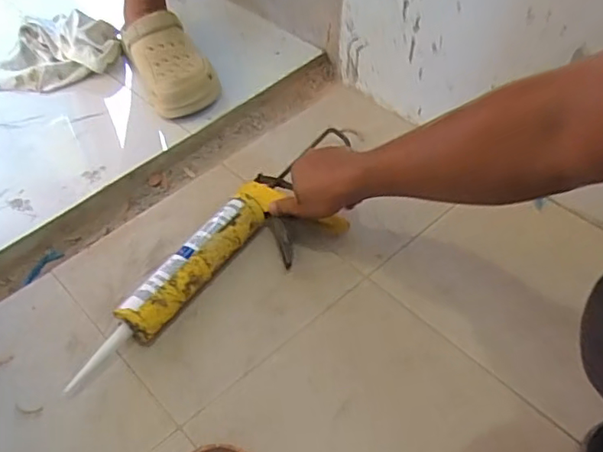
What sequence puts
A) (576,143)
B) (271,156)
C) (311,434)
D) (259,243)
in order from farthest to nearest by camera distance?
(271,156) > (259,243) > (311,434) > (576,143)

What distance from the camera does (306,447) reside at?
0.551m

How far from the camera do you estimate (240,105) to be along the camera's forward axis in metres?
0.928

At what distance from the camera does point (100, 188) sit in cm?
76.8

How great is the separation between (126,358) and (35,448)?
0.137m

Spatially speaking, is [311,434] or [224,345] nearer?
[311,434]

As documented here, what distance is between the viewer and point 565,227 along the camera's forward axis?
0.741 metres

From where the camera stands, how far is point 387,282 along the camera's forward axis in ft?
2.288

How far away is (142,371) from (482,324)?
1.345 feet

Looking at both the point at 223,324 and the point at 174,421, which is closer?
the point at 174,421

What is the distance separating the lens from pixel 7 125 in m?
0.849

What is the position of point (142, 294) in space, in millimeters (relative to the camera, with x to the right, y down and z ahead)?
(-189, 82, 617)

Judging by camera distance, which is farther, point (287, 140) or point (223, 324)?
point (287, 140)

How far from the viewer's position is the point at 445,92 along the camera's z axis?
2.788 feet

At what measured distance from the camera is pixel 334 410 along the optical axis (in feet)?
1.914

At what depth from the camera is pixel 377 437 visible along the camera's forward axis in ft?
1.855

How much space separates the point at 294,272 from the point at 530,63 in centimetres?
38.3

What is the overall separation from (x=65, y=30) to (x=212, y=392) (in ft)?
2.301

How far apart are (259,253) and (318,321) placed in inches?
5.36

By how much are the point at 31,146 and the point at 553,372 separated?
0.783m

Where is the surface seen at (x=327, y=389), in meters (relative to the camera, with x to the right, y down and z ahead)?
(0.029, 0.188, 0.601)

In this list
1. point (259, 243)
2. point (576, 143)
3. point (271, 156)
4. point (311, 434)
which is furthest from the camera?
point (271, 156)

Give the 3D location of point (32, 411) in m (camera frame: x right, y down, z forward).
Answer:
(-0.302, 0.207, 0.557)
